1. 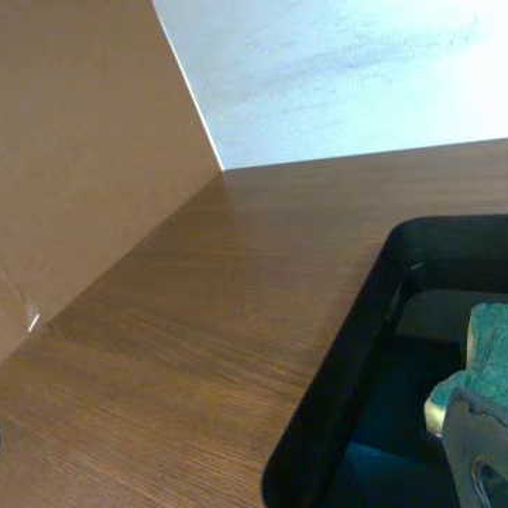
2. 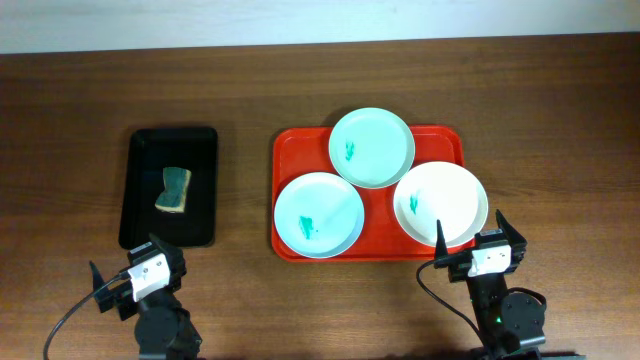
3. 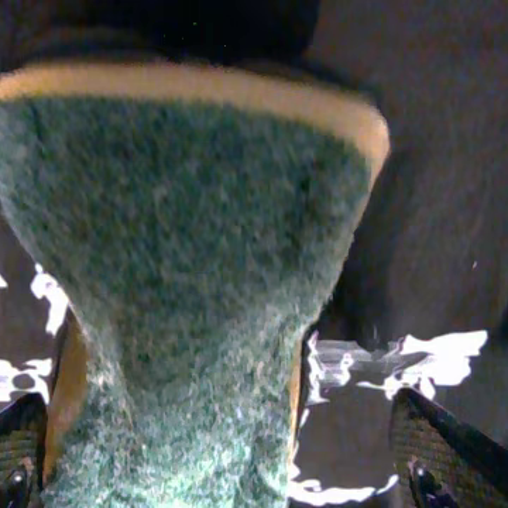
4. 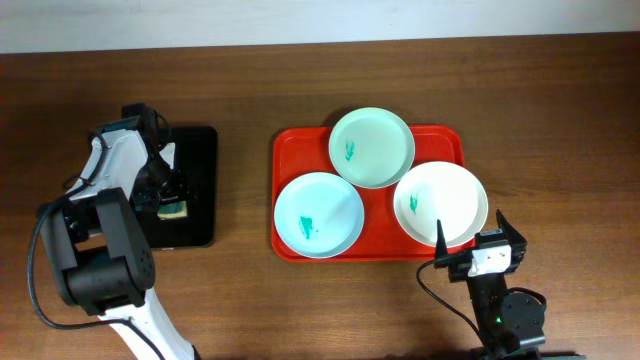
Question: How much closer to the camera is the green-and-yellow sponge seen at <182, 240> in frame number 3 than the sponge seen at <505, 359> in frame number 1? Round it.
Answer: 19 cm.

